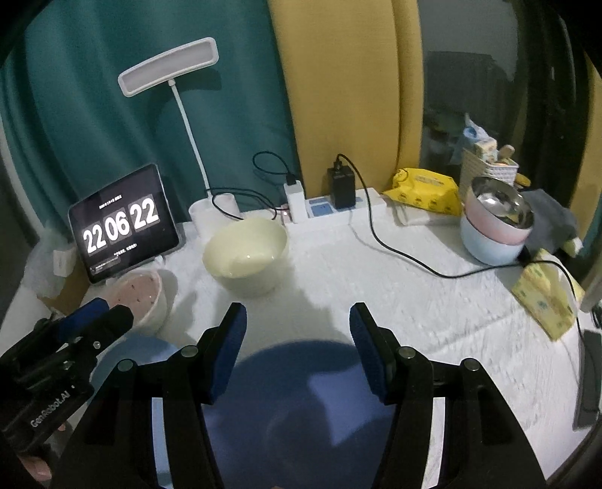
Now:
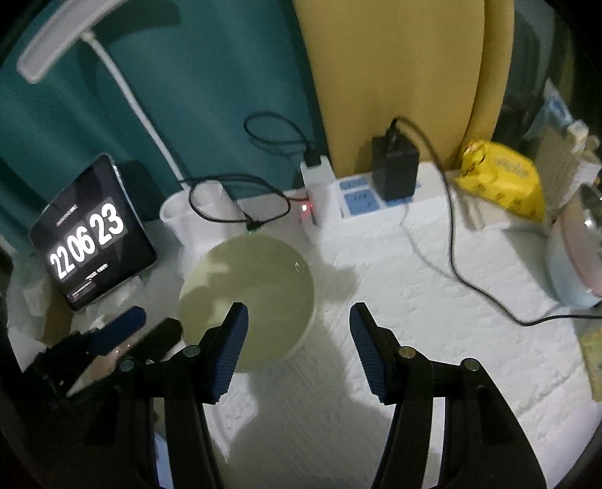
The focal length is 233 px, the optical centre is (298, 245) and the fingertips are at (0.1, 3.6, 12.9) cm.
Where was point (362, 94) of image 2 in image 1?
[321, 142]
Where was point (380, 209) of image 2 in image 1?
[333, 213]
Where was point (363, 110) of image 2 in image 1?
[322, 152]
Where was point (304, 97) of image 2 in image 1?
[289, 144]
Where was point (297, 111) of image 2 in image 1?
[285, 153]
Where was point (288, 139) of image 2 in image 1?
[278, 171]
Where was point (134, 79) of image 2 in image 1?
[192, 119]
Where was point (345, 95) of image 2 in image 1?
[312, 143]
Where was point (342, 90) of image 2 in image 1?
[310, 140]
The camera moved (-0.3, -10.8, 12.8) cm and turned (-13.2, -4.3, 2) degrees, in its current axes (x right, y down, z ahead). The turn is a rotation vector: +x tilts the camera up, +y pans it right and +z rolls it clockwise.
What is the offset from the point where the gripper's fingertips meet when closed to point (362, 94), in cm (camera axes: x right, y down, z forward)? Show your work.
Match in image 1: (321, 142)
Lens distortion: too large to triangulate
Estimated depth ≈ 18.5 cm
Right of the camera ≈ 6.2 cm
Down from the camera ≈ -14.7 cm
Offset = (right, down, depth) - fingertips = (6.2, -14.7, 18.5) - (0.1, 3.6, 12.9) = (6.1, -18.3, 5.6) cm
Is that point where the fingertips would close? no
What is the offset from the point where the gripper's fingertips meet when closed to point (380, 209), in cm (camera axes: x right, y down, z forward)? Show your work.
Match in image 1: (333, 213)
Lens distortion: small
Without the rotation = (333, 213) rotated by (13.2, 4.3, -2) degrees = (352, 153)
Parallax in y = 153 - 209 = -56 px
Pixels from centre = 153 - 245 = -92 px
Depth = (focal length * move down - pixels from centre * move ahead) / parallax = (233 * (-10.8) - (-92) * 12.8) / (-56) = (-2516.4 - (-1177.6)) / (-56) = -1338.8 / (-56) = 23.9 cm
Right of the camera ≈ 9.0 cm
Down from the camera ≈ -3.9 cm
Offset = (right, down, depth) - fingertips = (9.0, -3.9, 23.9) - (0.1, 3.6, 12.9) = (8.9, -7.5, 11.0) cm
Is that point where the fingertips would close? no
